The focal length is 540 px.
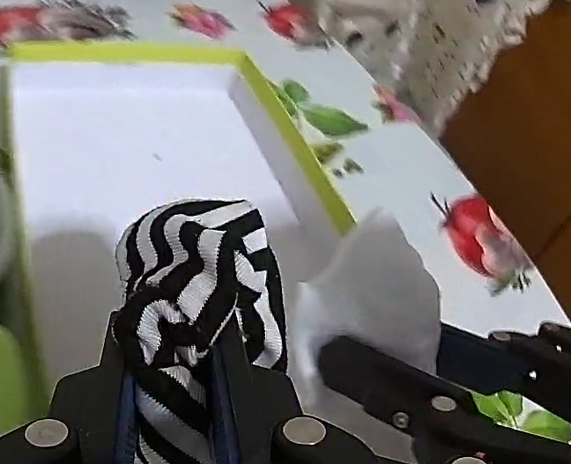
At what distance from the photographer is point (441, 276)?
1.045 ft

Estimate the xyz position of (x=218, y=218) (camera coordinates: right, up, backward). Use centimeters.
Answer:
(-1.6, 0.3, -13.0)

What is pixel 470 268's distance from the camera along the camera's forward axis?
33.5cm

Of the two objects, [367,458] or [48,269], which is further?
[48,269]

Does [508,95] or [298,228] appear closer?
[298,228]

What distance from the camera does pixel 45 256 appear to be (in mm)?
223

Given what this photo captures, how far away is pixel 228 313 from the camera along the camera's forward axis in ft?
0.358

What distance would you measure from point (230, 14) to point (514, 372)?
382 millimetres

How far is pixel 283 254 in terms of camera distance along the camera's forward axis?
281 millimetres

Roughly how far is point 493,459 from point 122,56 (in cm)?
28.3

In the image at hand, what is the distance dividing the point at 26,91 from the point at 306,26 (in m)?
0.274

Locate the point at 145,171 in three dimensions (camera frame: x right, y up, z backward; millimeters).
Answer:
(-73, 32, -279)

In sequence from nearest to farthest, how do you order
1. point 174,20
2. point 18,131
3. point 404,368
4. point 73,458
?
point 73,458 → point 404,368 → point 18,131 → point 174,20

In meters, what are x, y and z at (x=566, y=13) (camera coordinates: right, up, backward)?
(0.532, 0.371, -0.838)

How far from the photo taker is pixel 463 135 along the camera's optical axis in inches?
41.46

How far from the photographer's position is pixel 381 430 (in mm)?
158

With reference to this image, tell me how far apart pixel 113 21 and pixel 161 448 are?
0.355m

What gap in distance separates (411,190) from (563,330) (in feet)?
0.627

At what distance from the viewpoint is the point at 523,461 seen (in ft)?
0.380

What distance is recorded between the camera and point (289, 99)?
38.3 cm

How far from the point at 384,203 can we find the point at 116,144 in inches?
6.65

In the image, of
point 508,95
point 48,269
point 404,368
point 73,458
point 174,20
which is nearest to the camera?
point 73,458

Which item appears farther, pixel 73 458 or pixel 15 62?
pixel 15 62
